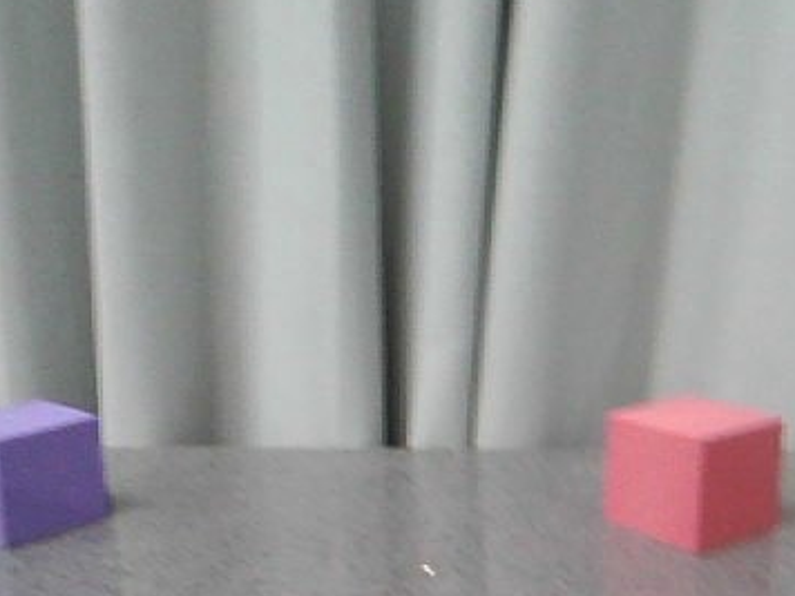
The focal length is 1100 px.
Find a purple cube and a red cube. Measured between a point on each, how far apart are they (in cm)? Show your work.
Purple cube: pixel (23, 463), depth: about 56.7 cm
Red cube: pixel (693, 463), depth: about 52.2 cm
Gap across the image: about 33.2 cm
Depth gap = 56.7 - 52.2 = 4.5 cm
Distance = sqrt(gap across the image^2 + depth gap^2) = sqrt(33.2^2 + 4.5^2) = 33.5 cm
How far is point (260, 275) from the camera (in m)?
0.73
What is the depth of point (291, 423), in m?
0.74
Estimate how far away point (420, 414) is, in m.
0.72
